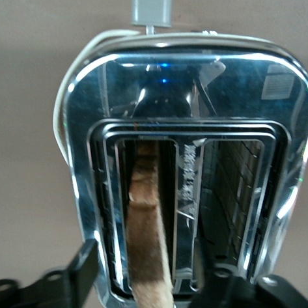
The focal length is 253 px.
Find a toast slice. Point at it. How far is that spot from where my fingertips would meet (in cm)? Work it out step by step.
Where the fingertips would meet: pixel (146, 249), depth ≈ 16.4 cm
Toast slice: pixel (147, 249), depth ≈ 13.6 cm
Forward = object depth − fingertip depth = 13.6 − 16.4 = -2.8 cm
Right of the fingertips ≈ 0.2 cm
Down from the fingertips ≈ -1.1 cm
Straight-line distance = √(forward² + right² + down²) = √((-2.8)² + 0.2² + (-1.1)²) = 3.0 cm
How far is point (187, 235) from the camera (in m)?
0.183
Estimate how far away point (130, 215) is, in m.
0.148
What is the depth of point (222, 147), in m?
0.201
